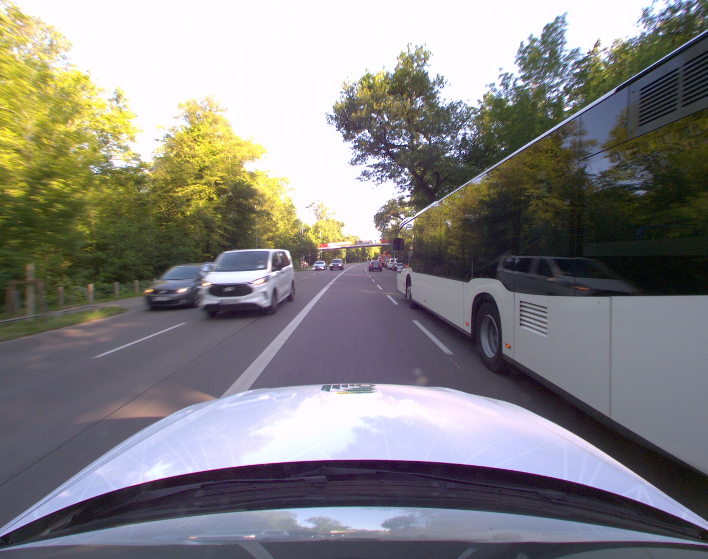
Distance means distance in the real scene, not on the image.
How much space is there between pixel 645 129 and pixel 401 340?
4.81m

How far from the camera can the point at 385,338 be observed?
21.6 ft

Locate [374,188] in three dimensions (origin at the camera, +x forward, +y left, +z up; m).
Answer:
(26.21, -1.59, 7.24)

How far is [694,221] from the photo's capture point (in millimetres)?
2017

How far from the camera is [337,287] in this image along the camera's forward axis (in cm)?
1899

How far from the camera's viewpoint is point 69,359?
543 cm

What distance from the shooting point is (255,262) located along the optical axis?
11.9 metres

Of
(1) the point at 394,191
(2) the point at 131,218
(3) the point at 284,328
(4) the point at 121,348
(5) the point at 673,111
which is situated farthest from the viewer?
(2) the point at 131,218

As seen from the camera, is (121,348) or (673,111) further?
(121,348)

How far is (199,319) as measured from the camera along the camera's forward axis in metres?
8.98

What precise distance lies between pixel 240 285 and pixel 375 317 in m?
3.98

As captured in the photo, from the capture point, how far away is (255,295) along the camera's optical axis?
961cm

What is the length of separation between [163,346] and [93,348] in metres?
1.34

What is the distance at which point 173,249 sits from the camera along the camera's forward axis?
86.0 ft

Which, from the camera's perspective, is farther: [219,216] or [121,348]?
[219,216]

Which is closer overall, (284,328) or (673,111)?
(673,111)

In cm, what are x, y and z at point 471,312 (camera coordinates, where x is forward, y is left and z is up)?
(523, -180, -50)

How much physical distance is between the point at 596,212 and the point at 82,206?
12489 mm

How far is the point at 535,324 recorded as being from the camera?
11.4 ft

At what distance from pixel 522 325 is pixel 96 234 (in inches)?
836

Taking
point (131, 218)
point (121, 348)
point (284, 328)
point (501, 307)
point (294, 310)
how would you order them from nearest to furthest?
point (501, 307) → point (121, 348) → point (284, 328) → point (294, 310) → point (131, 218)

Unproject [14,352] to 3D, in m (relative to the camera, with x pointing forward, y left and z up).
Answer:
(6.08, 6.35, -1.34)

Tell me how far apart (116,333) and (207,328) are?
1.97 metres
